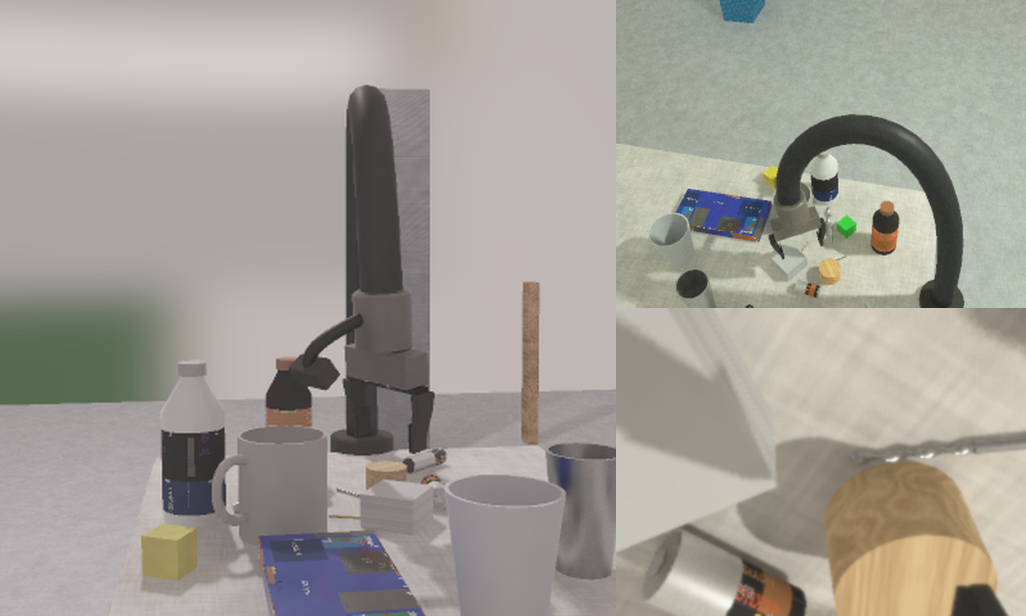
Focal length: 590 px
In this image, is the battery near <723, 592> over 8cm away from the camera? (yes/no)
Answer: yes
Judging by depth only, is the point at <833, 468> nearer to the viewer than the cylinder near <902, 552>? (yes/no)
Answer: no
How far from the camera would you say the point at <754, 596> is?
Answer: In this image, the depth of the point at <754, 596> is roughly 18.6cm.
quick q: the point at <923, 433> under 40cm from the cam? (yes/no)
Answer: yes
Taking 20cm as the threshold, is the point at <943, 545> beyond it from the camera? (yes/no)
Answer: no
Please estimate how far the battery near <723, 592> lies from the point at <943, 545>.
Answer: Taking depth into account, the battery near <723, 592> and the point at <943, 545> are 6.9cm apart.
